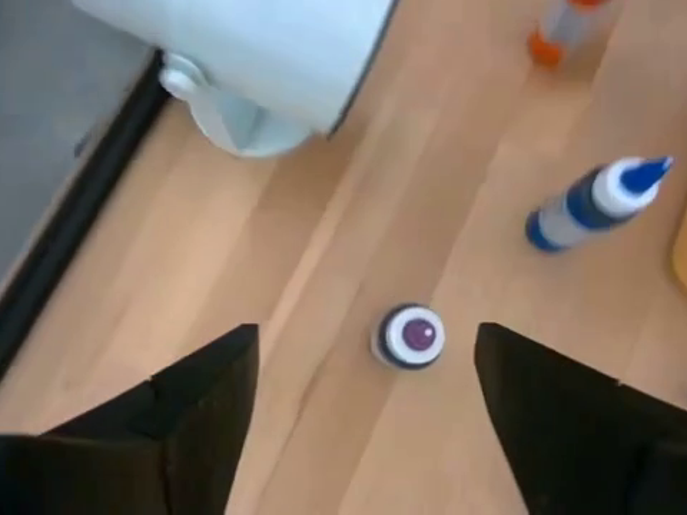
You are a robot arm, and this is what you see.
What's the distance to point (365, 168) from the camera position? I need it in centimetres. approx. 34.0 cm
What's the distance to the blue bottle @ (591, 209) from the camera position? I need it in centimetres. approx. 26.0 cm
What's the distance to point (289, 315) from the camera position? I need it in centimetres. approx. 31.6 cm
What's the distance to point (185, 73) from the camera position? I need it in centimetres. approx. 22.6 cm
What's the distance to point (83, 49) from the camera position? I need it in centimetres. approx. 112.3 cm
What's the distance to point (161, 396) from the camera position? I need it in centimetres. approx. 6.7 cm
